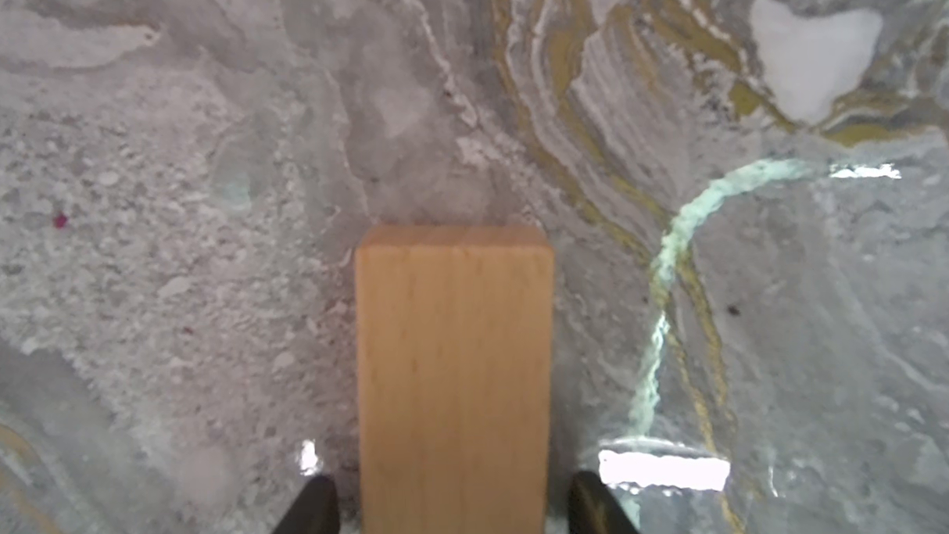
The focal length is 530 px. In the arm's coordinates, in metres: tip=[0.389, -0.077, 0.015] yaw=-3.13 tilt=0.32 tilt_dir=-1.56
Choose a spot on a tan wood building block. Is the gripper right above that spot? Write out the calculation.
Tan wood building block: at (452, 388)
Where the gripper would land: (455, 497)
Gap right in the picture ≈ -0.001 m
Gap up in the picture ≈ 0.026 m
Picture right, in the arm's axes = (cos(yaw), sin(yaw)) = (cos(-3.13), sin(-3.13)) = (-1.000, -0.012)
Picture up, in the arm's axes = (-sin(yaw), cos(yaw)) = (0.012, -1.000)
Move = gap right × picture right + gap up × picture up = -0.001 × (-1.000, -0.012) + 0.026 × (0.012, -1.000) = (0.001, -0.026) m
Target = tip + move = (0.389, -0.077) + (0.001, -0.026) = (0.390, -0.103) m
Distance to move = √(0.001² + (-0.026)²) = 0.026 m
Lined up (within 0.02 m)? 0.026 ≥ 0.02, so no
